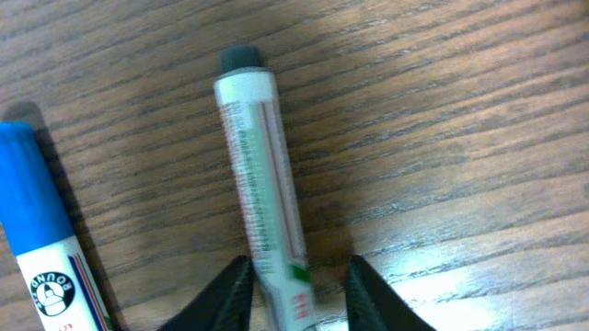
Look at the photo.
So is point [515, 261] further from the camera than 0.05 m, would you say? Return a boolean.
true
Say the depth of point [256, 93]. Answer in metres. Number only.
0.082
Could you check if point [92, 103] is closer to the camera than 0.2 m? Return a boolean.
true
